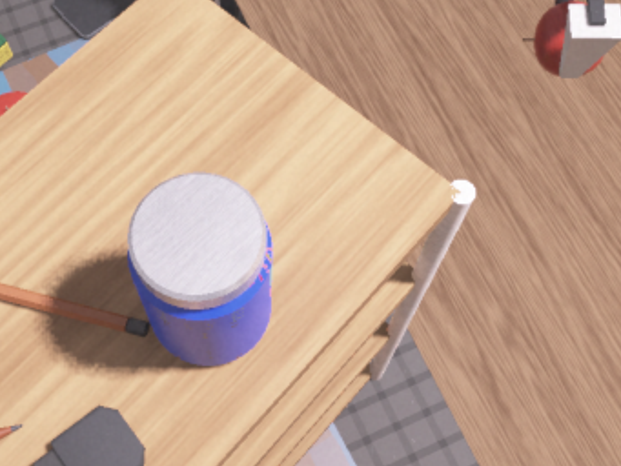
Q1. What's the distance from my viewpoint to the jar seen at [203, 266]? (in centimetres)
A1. 36.4

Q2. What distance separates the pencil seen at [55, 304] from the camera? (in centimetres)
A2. 45.5

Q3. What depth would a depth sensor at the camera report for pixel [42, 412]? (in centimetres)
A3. 44.2

